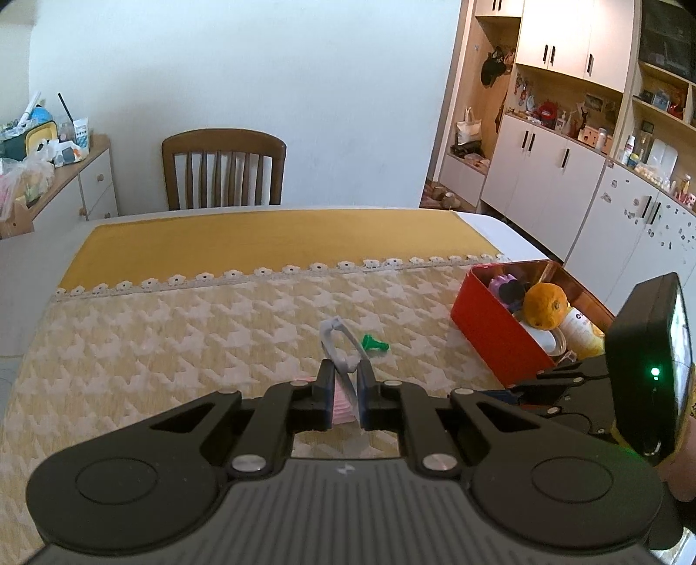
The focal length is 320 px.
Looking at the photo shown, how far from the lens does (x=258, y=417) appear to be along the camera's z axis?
2.98 inches

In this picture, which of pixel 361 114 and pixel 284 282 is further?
pixel 361 114

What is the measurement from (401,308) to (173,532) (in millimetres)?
342

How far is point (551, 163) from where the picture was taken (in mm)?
1802

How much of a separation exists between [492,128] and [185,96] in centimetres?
268.3

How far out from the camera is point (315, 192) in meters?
1.245

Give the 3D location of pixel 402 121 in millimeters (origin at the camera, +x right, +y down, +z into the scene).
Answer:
(230, -674, 1170)

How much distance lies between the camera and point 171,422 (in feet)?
0.236

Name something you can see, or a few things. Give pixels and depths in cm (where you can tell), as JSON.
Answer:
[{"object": "wooden chair", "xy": [224, 170], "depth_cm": 103.7}, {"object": "red box", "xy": [492, 343], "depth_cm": 30.2}, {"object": "white sunglasses", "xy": [331, 335]}]

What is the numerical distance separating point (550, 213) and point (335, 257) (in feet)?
6.981

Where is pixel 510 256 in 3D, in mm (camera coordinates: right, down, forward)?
(291, -59, 521)

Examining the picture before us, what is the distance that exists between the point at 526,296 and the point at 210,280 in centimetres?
35.6

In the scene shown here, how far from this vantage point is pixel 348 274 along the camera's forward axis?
0.404 metres

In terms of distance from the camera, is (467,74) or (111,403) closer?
(111,403)

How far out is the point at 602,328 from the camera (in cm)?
32.2

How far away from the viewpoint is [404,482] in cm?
5.4

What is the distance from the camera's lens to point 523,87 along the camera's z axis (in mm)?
1960

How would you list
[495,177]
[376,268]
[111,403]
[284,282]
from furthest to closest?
[495,177] → [376,268] → [284,282] → [111,403]
